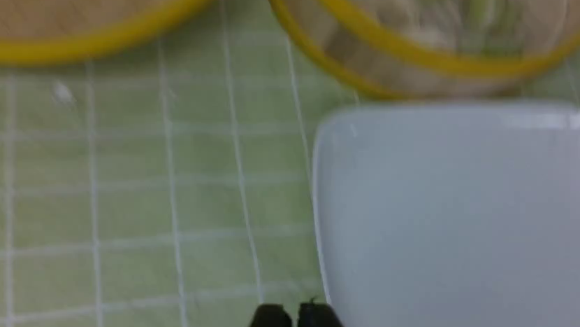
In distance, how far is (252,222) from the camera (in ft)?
1.391

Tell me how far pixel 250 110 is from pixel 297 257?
0.116 metres

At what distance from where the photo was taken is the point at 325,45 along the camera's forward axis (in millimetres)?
461

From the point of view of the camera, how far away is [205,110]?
454 mm

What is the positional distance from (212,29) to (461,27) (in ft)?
0.638

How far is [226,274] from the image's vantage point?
402mm

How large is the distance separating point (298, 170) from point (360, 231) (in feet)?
0.204

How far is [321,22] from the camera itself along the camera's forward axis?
1.468 feet

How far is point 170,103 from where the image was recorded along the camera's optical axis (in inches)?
17.69

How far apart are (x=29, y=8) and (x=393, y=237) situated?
295 mm

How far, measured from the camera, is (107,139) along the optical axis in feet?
1.393

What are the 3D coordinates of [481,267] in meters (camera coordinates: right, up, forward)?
(0.136, -0.074, 0.448)

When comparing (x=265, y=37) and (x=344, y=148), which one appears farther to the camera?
(x=265, y=37)

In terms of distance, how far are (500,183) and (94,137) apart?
0.985 ft

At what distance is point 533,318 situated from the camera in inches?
17.41

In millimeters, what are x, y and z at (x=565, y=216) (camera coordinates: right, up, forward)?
(212, -41, 488)

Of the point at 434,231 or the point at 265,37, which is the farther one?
the point at 265,37

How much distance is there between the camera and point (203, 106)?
45.6 cm

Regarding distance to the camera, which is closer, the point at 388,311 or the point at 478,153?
the point at 388,311

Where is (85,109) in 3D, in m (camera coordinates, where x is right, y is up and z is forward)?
(-0.139, 0.037, 0.431)

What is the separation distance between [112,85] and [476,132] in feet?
0.900
